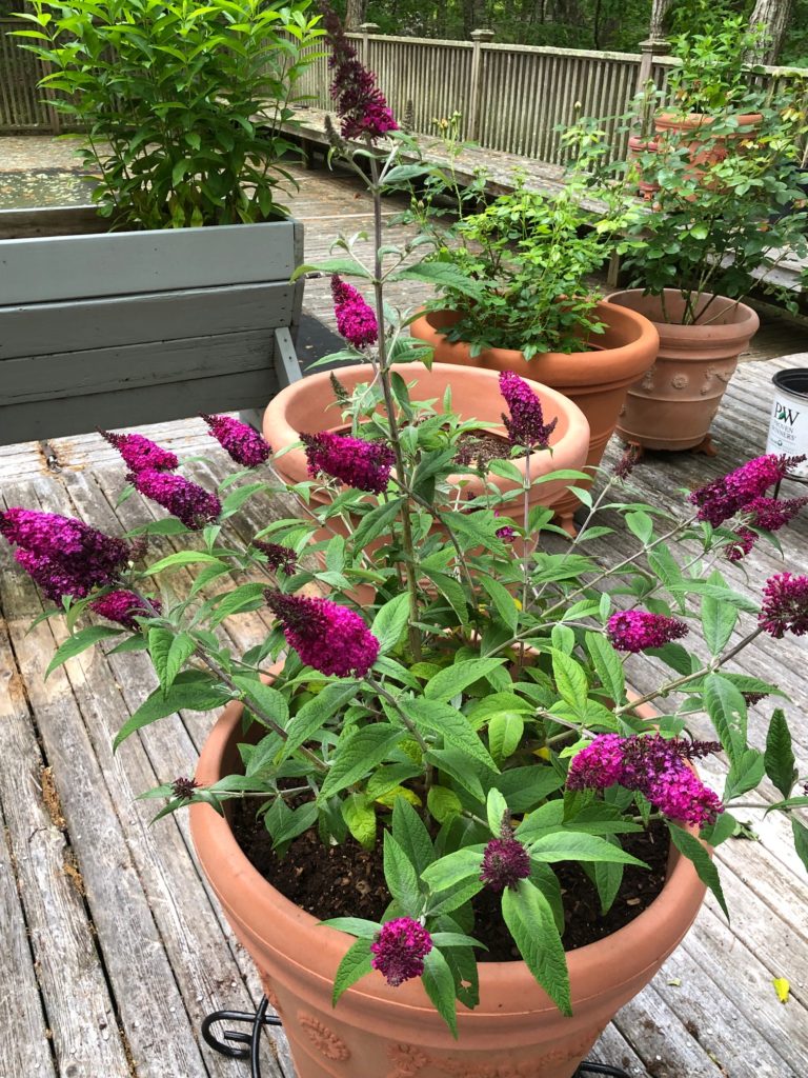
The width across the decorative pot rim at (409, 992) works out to 15.9 inches.
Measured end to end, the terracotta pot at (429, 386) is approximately 19.9 inches.
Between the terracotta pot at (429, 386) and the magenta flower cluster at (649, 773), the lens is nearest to the magenta flower cluster.
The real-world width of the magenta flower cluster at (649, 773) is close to 1.7 inches.
